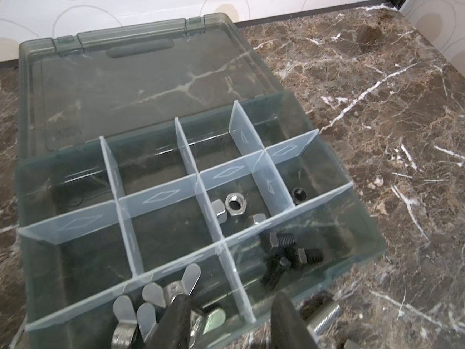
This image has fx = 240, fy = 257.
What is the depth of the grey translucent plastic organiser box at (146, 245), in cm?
21.2
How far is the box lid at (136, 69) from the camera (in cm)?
32.3
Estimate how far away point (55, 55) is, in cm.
33.2
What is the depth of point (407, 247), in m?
0.287
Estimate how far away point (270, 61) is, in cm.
39.0
